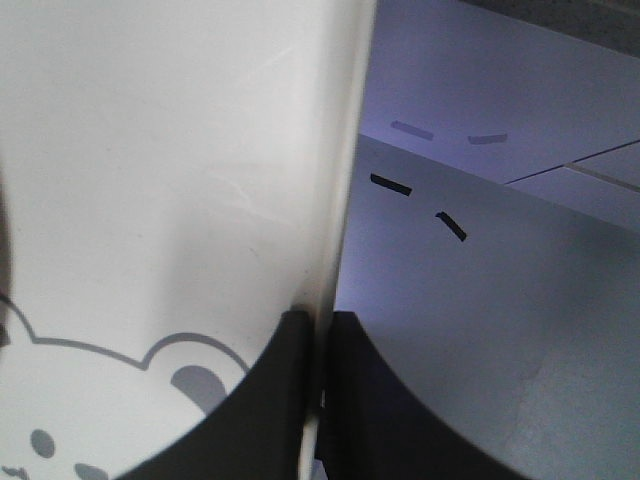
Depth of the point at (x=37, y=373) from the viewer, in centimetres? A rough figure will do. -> The distance from the camera to the point at (x=37, y=373) is 15 centimetres.
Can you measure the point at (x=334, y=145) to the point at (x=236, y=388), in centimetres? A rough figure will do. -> The Euclidean distance from the point at (x=334, y=145) to the point at (x=236, y=388) measures 6 centimetres.
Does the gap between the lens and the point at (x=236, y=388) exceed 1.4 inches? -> Yes
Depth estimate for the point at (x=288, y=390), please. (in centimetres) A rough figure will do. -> Seen from the camera, the point at (x=288, y=390) lies at a depth of 8 centimetres.
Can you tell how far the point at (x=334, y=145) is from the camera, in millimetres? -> From the viewpoint of this photo, the point at (x=334, y=145) is 114 millimetres away.
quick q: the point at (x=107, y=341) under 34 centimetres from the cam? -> Yes
